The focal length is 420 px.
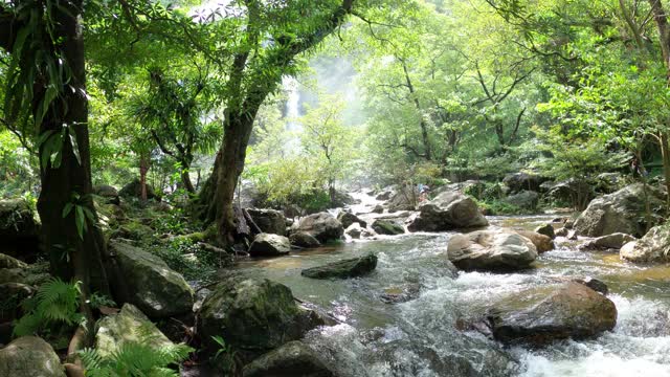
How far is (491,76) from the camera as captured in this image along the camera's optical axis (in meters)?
26.0

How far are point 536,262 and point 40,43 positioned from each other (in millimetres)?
8876

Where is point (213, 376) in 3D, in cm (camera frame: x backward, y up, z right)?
(-424, -189, -123)

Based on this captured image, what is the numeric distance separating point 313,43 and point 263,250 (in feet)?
17.5

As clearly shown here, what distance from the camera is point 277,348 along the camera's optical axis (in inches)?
175

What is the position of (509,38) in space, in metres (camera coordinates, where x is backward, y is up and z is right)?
(-17.77, 6.34, 7.35)

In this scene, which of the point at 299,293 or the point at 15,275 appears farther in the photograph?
the point at 299,293

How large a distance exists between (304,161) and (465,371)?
55.4ft

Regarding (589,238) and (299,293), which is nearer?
(299,293)

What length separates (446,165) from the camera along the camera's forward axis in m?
27.1

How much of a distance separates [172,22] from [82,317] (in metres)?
3.09

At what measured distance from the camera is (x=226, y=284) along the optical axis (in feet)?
17.0

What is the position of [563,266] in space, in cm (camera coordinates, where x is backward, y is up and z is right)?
(-834, -154, 453)

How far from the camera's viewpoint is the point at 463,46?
2578 centimetres

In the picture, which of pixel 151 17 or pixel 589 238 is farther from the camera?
pixel 589 238

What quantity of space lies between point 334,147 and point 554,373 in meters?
22.3

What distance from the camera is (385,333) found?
5395 mm

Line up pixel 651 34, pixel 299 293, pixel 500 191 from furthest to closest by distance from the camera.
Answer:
pixel 500 191 > pixel 651 34 > pixel 299 293

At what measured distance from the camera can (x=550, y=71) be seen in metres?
18.6

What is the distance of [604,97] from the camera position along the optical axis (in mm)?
8383

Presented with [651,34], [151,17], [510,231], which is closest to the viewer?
[151,17]

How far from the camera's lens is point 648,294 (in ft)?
20.7

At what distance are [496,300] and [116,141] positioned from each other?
36.0ft
